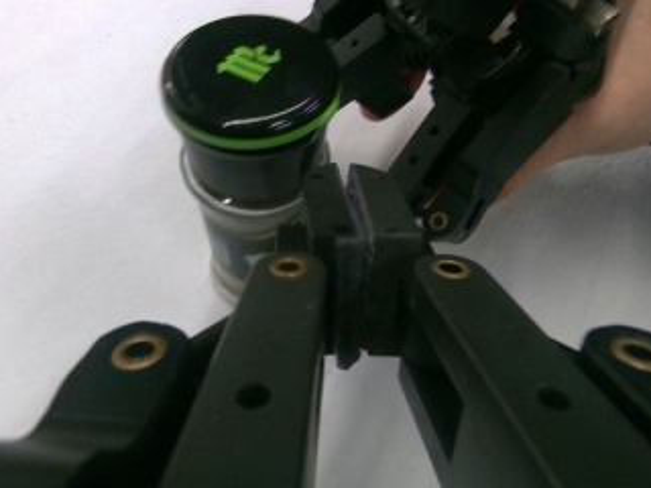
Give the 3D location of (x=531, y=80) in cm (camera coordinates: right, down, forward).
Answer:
(5.3, -4.2, 11.4)

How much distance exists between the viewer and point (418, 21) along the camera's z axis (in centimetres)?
13.0

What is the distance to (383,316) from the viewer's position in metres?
0.09

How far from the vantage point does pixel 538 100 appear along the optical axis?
11.4 cm

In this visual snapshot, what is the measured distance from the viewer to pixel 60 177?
20.5 cm

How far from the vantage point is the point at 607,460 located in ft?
0.14

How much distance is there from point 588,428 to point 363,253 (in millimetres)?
46

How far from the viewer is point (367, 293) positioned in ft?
0.28

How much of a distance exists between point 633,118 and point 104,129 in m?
0.23

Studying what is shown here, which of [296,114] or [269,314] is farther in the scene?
[296,114]

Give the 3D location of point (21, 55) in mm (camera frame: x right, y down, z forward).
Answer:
(-169, -105, 239)

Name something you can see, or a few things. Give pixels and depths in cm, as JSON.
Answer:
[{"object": "jar", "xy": [251, 92], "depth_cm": 9.5}]

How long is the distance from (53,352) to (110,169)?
3.49 inches

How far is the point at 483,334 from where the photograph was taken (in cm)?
6.1

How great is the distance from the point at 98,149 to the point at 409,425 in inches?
7.53

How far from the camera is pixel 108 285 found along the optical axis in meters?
0.18

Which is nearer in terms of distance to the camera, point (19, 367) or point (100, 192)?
point (19, 367)
